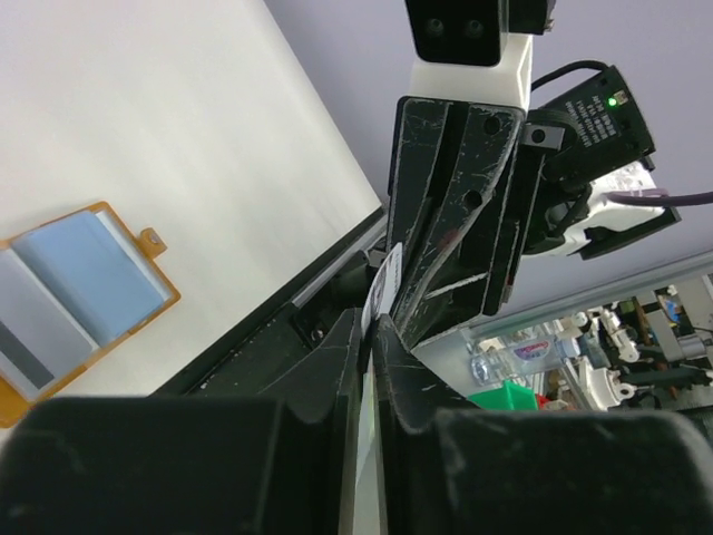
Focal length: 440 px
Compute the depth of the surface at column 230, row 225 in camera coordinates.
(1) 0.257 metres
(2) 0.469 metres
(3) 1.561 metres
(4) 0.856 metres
2
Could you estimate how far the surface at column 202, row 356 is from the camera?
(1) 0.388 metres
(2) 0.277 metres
1
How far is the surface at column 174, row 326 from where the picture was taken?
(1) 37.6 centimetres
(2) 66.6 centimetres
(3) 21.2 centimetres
1
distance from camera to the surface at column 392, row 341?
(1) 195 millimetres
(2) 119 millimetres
2
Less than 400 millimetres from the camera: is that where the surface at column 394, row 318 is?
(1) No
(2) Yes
2
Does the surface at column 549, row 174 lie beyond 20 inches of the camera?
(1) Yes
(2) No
2
